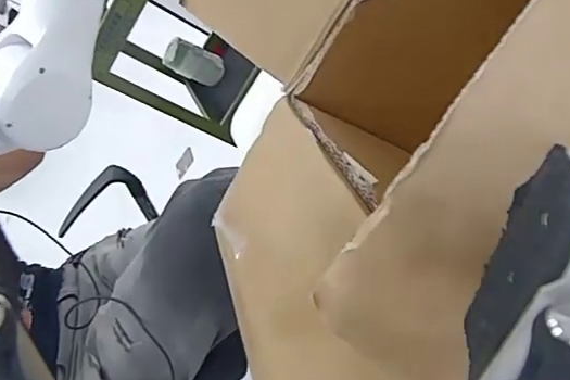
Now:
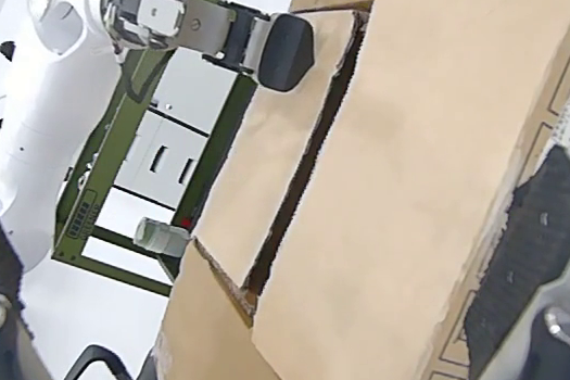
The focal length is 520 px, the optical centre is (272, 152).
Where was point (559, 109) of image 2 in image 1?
out of view
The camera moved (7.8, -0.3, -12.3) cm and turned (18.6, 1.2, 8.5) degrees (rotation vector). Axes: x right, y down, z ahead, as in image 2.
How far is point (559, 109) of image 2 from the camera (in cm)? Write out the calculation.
In image 1: out of view, so can't triangulate
Depth ≈ 21.0 cm
